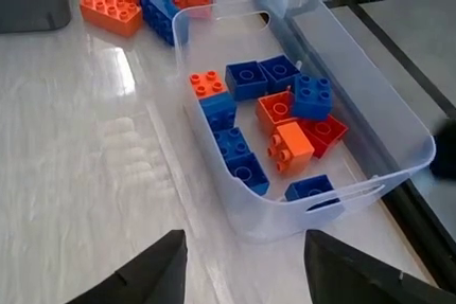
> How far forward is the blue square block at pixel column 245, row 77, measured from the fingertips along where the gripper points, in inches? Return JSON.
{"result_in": 10}
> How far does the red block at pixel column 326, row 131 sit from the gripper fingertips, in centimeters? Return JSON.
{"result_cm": 22}
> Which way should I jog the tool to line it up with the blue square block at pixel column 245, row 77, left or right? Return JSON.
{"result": "right"}
